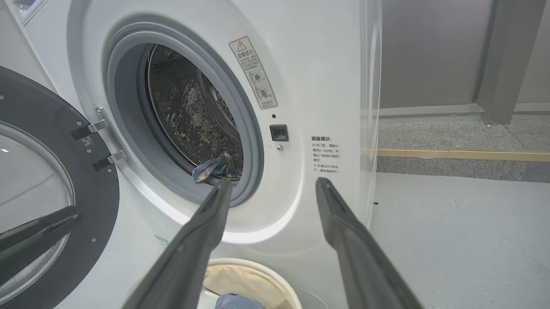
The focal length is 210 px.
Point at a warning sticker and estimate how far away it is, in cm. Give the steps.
Location: (241, 46)
Edges: (238, 40), (271, 107)
Size in the image = √((271 − 238)² + (107 − 40)²) = 75 px
Real size ≈ 8.2 cm
Distance from the camera = focal length × real size / size in the image = 210 × 8.2 / 75 = 23.0 cm
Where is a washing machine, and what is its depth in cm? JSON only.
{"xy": [230, 82], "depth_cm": 26.1}
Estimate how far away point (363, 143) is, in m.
0.228
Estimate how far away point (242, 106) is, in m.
0.271
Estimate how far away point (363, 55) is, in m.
0.189
